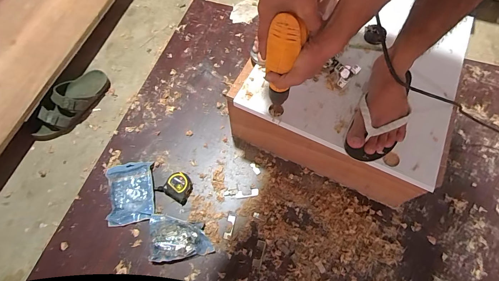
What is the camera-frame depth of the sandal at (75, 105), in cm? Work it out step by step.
Opposite edges: (96, 69), (36, 140)
Physical span across the view: about 29.7 cm
Span in pixels = sqrt((96 - 36)^2 + (140 - 69)^2) = 93 px
Focal length: about 270 px
Distance from the camera = focal length * physical span / span in pixels = 270 * 29.7 / 93 = 86.2 cm
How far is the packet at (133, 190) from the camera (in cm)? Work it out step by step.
Opposite edges: (130, 162), (130, 224)
Physical span across the view: about 17.3 cm
Span in pixels = 224 - 162 = 62 px
Distance from the camera = focal length * physical span / span in pixels = 270 * 17.3 / 62 = 75.3 cm
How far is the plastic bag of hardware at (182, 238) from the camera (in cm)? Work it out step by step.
Opposite edges: (149, 247), (214, 247)
Physical span across the view: about 16.8 cm
Span in pixels = 214 - 149 = 65 px
Distance from the camera = focal length * physical span / span in pixels = 270 * 16.8 / 65 = 69.8 cm
